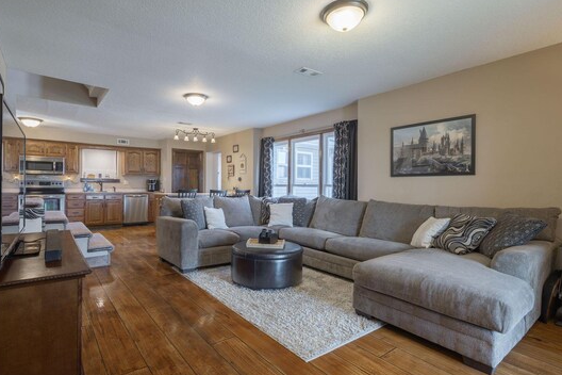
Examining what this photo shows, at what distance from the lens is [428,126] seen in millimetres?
3886

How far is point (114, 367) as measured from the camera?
5.86 ft

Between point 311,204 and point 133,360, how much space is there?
11.8 ft

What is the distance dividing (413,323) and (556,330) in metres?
1.28

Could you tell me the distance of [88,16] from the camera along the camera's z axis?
8.19ft

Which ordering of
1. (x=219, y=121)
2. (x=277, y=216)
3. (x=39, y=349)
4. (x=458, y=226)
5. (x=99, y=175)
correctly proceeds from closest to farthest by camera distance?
(x=39, y=349) < (x=458, y=226) < (x=277, y=216) < (x=219, y=121) < (x=99, y=175)

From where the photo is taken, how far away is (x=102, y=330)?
2225 mm

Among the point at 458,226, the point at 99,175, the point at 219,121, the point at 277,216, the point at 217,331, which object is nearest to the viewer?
the point at 217,331

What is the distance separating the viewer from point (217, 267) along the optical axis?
3956mm

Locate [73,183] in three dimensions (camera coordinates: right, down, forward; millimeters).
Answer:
(-5290, -85, 7575)

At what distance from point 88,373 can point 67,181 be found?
7.25 meters

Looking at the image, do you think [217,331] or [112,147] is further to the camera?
[112,147]

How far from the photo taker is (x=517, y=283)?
6.70 ft

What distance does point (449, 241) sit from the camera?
2.96 metres

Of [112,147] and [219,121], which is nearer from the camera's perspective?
[219,121]

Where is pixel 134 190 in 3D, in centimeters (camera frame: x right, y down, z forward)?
(-415, 9, 843)

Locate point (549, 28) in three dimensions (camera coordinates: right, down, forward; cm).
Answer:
(226, -134, 266)

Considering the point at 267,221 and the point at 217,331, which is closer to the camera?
the point at 217,331

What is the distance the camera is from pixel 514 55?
3.19 metres

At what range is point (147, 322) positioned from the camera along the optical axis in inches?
93.4

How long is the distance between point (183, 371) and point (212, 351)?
26 cm

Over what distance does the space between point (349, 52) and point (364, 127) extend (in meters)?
1.73

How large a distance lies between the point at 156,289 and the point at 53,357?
171 cm
